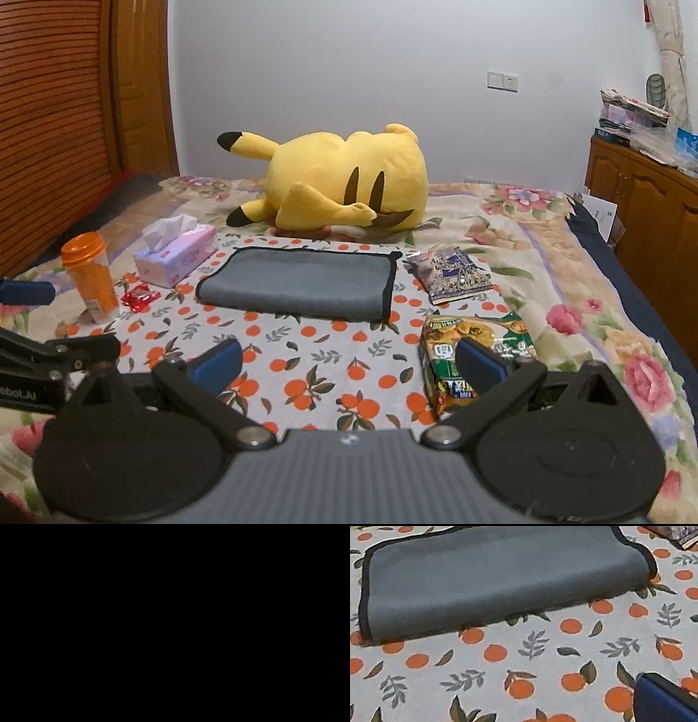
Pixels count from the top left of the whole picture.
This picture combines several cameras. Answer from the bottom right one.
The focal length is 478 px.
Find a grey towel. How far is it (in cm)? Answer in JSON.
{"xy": [496, 570], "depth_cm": 50.0}
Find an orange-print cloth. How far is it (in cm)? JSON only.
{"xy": [483, 701], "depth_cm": 37.0}
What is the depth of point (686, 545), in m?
0.526
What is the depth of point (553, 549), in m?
0.526
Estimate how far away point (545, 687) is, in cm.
37.6
